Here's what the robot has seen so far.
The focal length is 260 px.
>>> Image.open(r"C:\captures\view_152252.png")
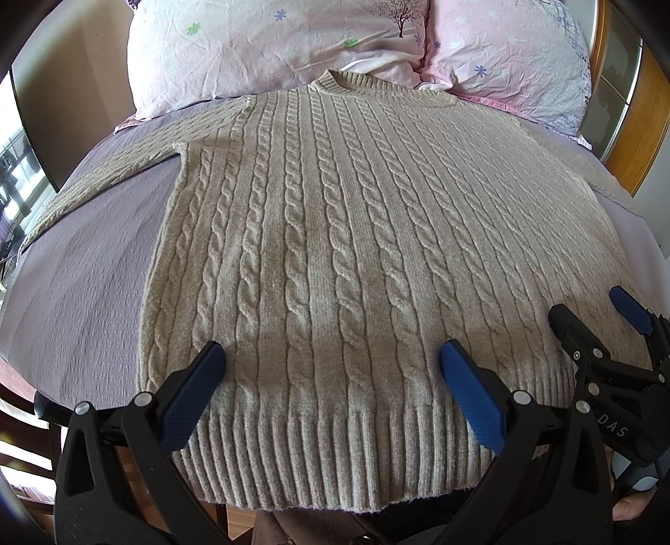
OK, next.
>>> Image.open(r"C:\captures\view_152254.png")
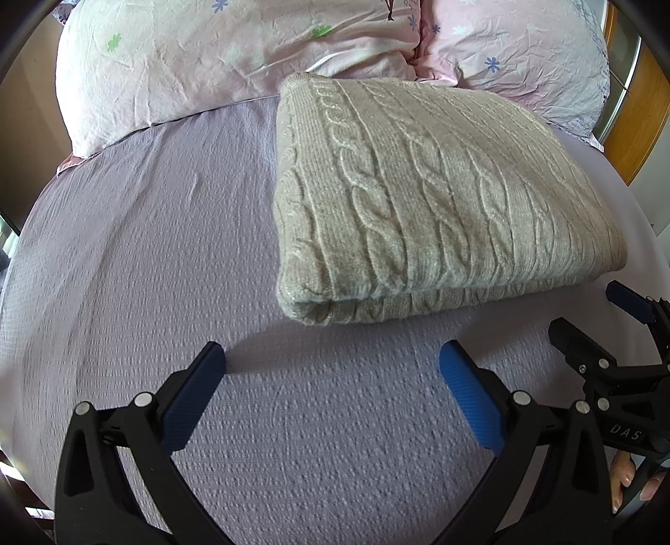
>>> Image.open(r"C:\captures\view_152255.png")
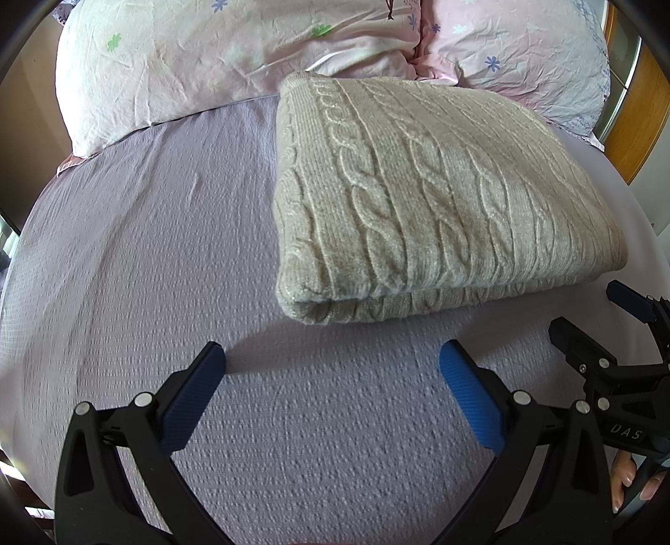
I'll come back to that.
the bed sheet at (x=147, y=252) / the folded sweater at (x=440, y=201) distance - 166 mm
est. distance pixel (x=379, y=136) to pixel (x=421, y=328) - 89 mm
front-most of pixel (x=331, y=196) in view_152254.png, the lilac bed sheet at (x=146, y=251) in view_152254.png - Pixel (x=331, y=196) in view_152254.png
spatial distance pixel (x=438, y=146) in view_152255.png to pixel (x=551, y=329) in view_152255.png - 121 mm
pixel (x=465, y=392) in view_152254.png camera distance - 80 mm
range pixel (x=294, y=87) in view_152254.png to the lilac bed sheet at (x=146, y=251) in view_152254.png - 146 mm
